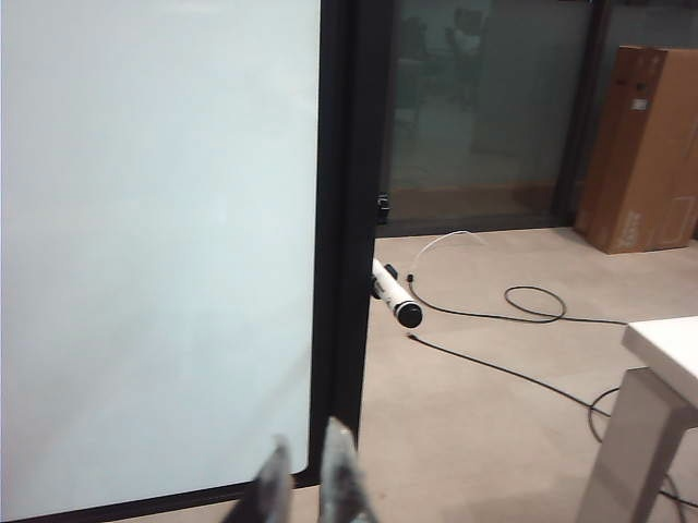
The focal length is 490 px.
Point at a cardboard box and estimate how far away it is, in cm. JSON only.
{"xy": [640, 142], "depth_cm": 236.6}
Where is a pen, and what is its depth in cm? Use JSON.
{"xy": [393, 295], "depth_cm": 30.2}
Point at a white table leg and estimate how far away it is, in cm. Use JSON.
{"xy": [638, 437], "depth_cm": 47.0}
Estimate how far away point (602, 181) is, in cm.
262.1
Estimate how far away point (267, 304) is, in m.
0.322
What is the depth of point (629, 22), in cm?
241.6
